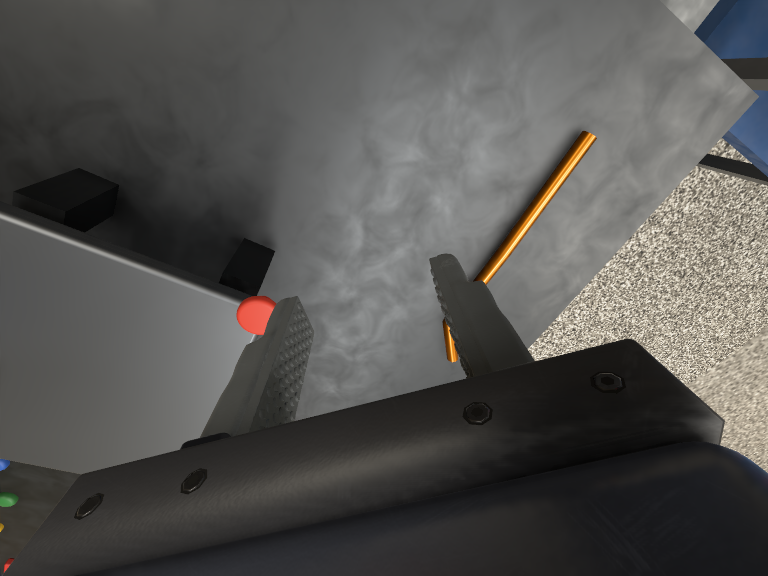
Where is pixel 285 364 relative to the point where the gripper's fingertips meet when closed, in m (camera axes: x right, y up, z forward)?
(-0.027, -0.022, -0.034)

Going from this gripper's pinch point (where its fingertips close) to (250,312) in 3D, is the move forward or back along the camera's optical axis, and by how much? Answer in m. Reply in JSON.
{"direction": "forward", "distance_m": 0.176}

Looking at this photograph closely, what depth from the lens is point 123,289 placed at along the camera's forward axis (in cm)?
35.7

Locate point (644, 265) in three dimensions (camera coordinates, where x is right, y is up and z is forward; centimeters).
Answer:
(115.1, 9.9, 161.2)

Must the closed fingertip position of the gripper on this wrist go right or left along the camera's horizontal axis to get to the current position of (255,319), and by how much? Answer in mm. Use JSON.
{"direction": "left", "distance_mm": 112}

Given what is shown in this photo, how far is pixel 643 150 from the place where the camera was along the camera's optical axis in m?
0.482

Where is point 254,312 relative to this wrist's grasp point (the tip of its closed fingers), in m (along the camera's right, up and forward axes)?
(-0.112, -0.019, 0.176)

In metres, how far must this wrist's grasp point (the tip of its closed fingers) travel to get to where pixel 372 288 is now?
0.401

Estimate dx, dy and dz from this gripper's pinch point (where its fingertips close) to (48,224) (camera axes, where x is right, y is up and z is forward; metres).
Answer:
(-0.296, 0.061, 0.173)

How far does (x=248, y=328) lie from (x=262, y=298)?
0.034 meters

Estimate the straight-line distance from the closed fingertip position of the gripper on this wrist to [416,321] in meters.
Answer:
0.446

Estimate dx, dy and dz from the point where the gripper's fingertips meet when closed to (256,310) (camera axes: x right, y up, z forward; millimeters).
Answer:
(-109, -17, 175)

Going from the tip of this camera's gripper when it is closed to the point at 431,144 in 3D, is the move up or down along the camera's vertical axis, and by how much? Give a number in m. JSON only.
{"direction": "up", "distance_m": 0.183}

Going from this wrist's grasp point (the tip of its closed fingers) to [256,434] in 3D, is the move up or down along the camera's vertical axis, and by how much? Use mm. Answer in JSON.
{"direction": "down", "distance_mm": 24}

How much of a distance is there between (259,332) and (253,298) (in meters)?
0.035

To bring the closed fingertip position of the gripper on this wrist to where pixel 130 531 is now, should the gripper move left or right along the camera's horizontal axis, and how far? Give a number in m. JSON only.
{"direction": "left", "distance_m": 0.034}

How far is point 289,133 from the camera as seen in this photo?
1.433ft

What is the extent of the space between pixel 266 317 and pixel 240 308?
2.4 centimetres

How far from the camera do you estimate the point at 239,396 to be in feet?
0.335

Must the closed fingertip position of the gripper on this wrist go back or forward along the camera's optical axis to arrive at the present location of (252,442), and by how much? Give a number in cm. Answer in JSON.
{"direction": "back", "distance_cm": 8.8}
